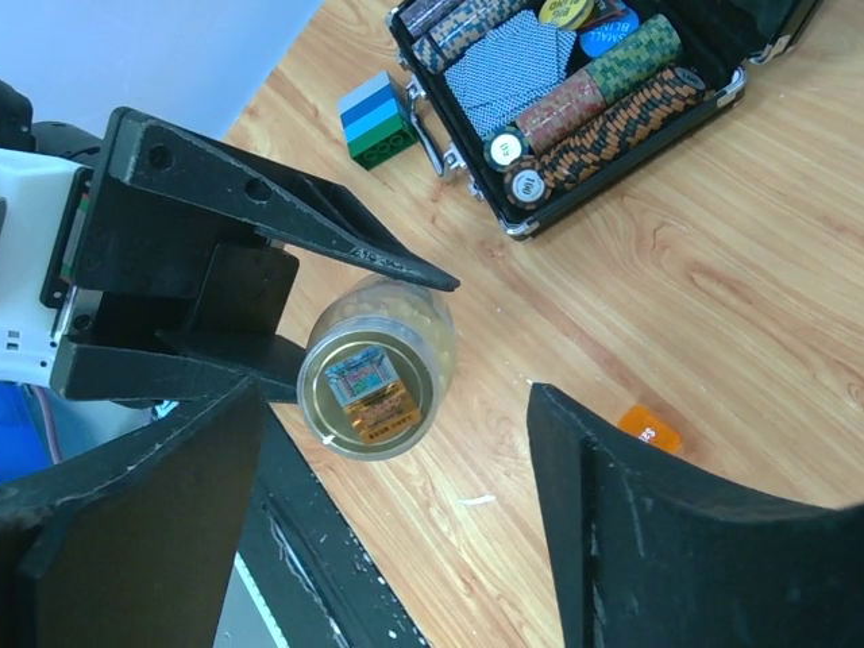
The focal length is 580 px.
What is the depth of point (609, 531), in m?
0.084
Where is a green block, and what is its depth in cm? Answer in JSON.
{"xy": [388, 138], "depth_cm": 57.8}
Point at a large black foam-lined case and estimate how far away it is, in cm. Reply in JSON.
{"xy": [739, 33], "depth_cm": 41.5}
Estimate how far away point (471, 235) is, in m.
0.535
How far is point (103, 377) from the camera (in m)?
0.194
